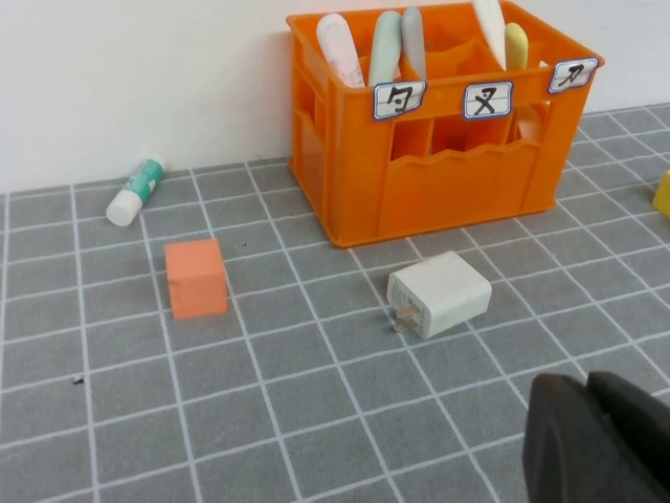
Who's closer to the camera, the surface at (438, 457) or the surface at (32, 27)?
The surface at (438, 457)
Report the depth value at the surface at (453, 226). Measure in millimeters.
518 mm
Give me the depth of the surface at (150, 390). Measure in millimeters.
379 mm
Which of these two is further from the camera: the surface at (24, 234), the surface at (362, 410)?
The surface at (24, 234)
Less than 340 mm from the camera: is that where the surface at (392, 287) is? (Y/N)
N
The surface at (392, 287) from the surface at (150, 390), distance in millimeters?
171 mm
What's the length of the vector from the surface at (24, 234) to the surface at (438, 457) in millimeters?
352 mm
